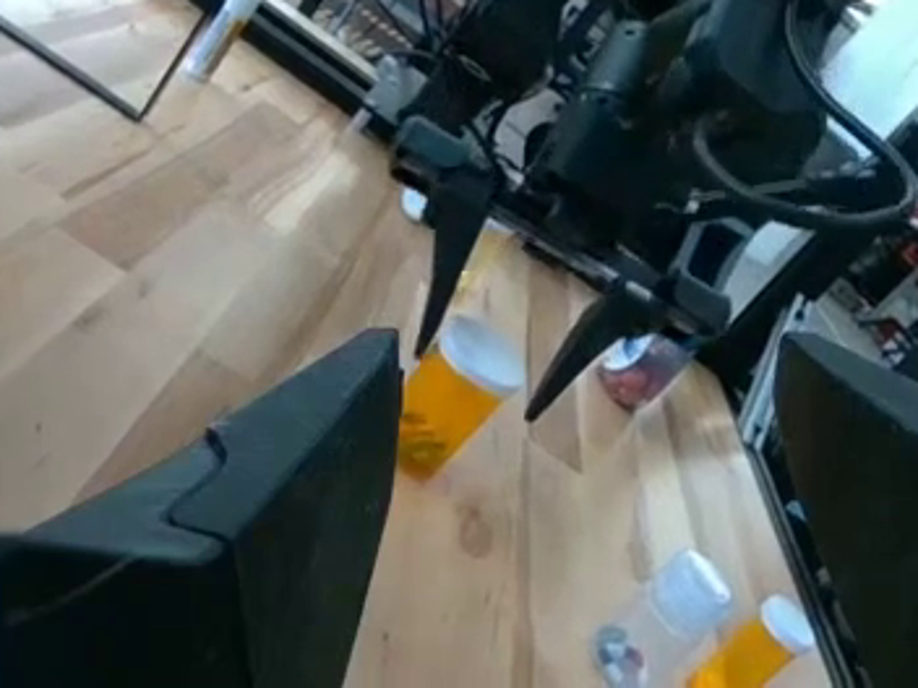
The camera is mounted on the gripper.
Where should a robot be, right or left of the white cap seen at (689,587), to push it away from the side edge of the picture it's nearest? right
Ignoring the half of the frame that the white bottle seen at (648,639) is in, which half remains to look at, right or left? left
If this photo were cropped to just its right half, would most of the white bottle seen at (648,639) survive the crop? yes
If the gripper moves right in the camera's view, relative to the white cap seen at (689,587) is it heading away from it or toward it? toward it
